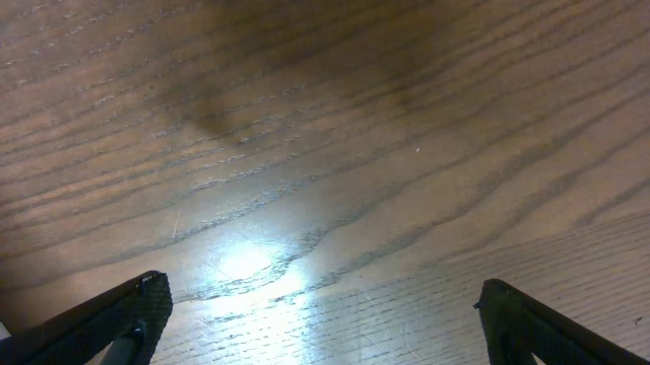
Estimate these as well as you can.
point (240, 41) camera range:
0.135 m
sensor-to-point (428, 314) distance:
0.170 m
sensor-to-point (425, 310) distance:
0.170 m
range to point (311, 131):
0.145 m
